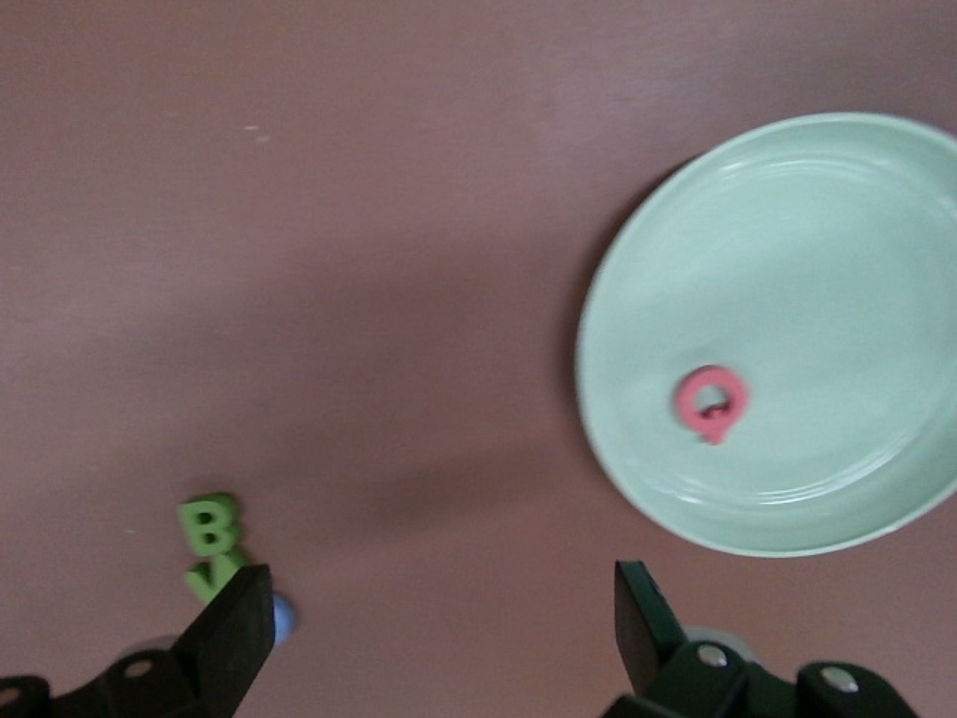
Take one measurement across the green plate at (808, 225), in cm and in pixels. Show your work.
True size ≈ 19.5 cm
Opposite edges: (766, 126), (766, 557)
Apparent size = 557 - 126 = 431 px
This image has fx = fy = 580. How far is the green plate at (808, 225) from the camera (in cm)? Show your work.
Distance from the camera = focal length × true size / apparent size = 580 × 19.5 / 431 = 26.2 cm
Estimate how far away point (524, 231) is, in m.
0.263
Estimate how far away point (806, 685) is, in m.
0.094
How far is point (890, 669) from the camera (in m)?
0.320
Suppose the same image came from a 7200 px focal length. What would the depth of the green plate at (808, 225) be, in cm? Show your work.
Distance from the camera = focal length × true size / apparent size = 7200 × 19.5 / 431 = 325.8 cm
